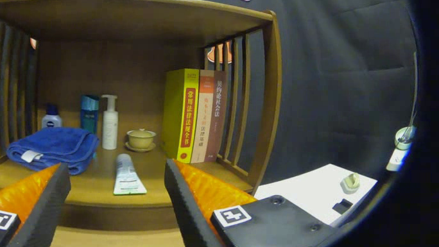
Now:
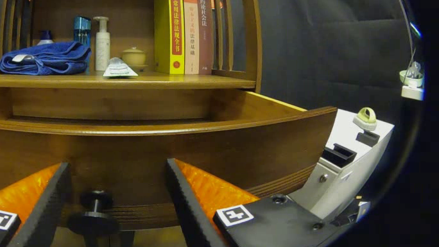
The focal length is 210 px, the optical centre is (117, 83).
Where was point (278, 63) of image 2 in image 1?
[281, 114]
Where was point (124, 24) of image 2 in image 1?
[132, 99]
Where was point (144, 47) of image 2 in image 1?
[151, 125]
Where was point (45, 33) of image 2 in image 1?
[50, 108]
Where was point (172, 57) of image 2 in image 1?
[180, 149]
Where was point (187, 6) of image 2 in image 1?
[202, 97]
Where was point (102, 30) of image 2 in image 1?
[110, 109]
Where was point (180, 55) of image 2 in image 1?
[188, 147]
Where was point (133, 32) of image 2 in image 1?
[141, 106]
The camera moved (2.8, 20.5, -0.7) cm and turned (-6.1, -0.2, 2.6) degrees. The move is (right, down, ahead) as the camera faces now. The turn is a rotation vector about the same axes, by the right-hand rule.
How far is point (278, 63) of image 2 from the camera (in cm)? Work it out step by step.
In image 1: (281, 114)
Lens distortion: too large to triangulate
Estimated depth ≈ 101.4 cm
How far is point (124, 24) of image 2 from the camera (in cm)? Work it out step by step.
In image 1: (132, 99)
Lens distortion: too large to triangulate
Estimated depth ≈ 65.5 cm
